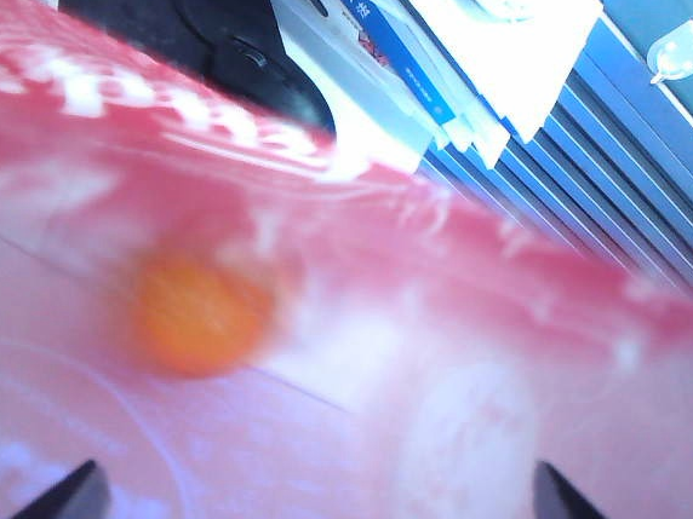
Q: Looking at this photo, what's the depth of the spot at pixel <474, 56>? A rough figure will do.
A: approximately 17 inches
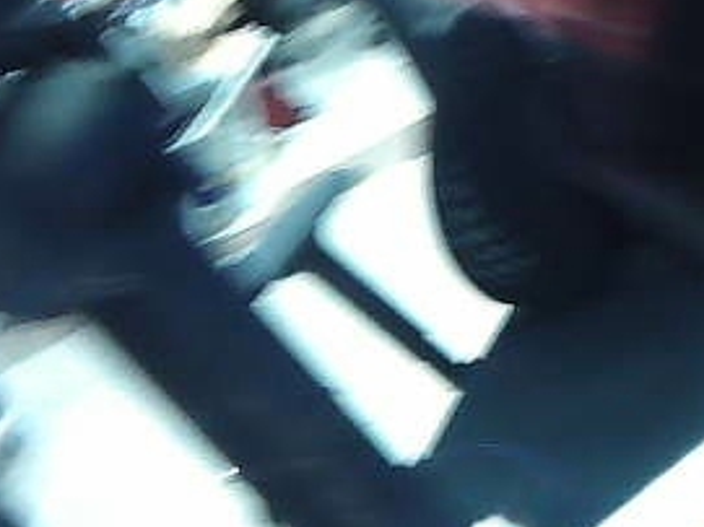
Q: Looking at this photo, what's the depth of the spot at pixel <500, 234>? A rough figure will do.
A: approximately 56 inches
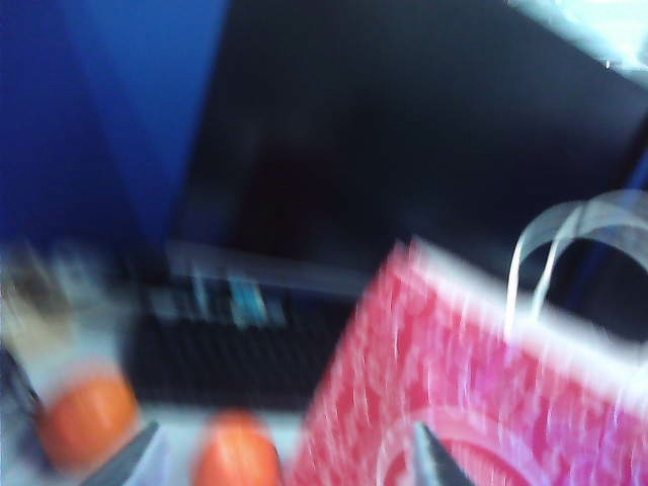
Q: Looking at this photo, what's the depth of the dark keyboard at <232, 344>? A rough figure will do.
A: approximately 21 inches
